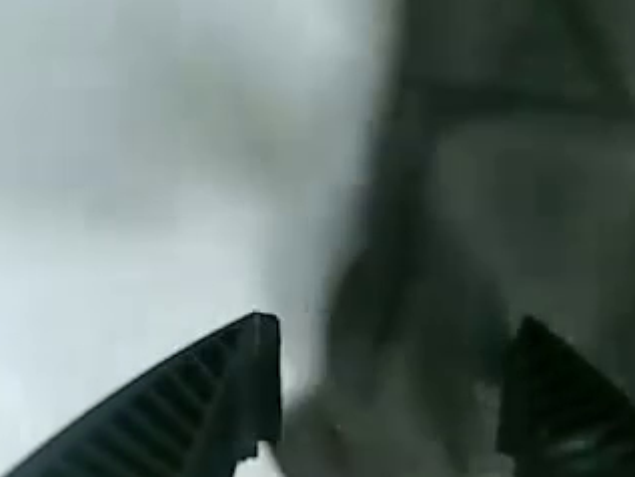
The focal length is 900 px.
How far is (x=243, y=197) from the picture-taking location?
146mm

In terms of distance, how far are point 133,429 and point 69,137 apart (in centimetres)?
5.6

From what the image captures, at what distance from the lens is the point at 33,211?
0.484 ft

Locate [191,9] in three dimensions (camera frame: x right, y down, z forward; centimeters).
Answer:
(-1.9, -3.4, 13.4)

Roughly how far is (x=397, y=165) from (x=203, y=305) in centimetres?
4.1

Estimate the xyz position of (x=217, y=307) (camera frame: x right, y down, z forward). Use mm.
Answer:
(-17, 12, 155)

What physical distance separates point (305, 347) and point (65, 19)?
6.6 centimetres

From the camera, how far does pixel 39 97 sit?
0.140 metres

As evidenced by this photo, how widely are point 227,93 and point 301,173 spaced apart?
0.018 meters

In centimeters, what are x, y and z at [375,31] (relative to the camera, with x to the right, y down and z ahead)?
(0.9, -3.2, 13.7)

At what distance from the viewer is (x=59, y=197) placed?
146 millimetres

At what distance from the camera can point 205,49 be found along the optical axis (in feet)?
0.447

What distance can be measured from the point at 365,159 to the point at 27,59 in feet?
0.178

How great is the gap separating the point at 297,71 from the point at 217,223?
2.9cm

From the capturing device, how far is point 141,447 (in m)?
0.103

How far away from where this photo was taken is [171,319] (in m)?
0.155

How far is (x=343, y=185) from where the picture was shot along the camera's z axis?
0.480 ft

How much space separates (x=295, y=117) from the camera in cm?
14.1
